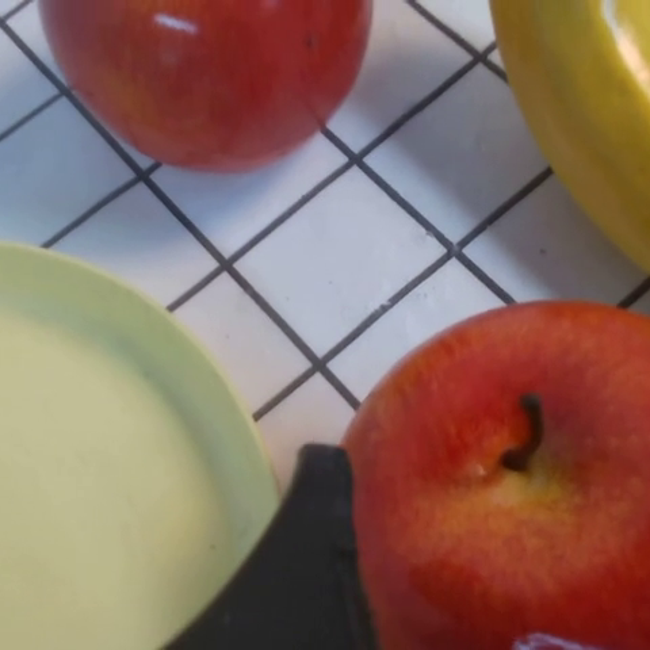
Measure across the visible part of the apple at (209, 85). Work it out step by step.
True size ≈ 7.1 cm
Edge pixels: (71, 85), (352, 85)
Apparent size = 352 - 71 = 281 px
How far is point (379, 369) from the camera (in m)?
0.216
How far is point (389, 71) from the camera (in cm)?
25.1
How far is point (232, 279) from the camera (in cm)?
22.9
